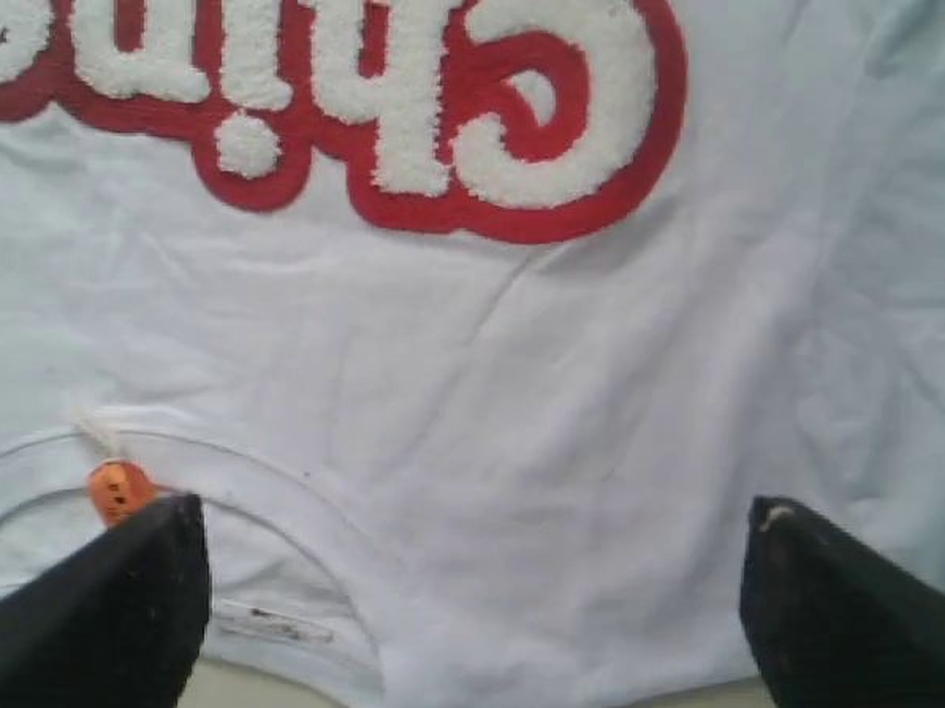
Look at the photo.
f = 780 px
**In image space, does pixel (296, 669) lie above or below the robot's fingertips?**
below

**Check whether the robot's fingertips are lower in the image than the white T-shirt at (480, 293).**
yes

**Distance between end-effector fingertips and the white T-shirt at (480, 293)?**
~13.4 centimeters

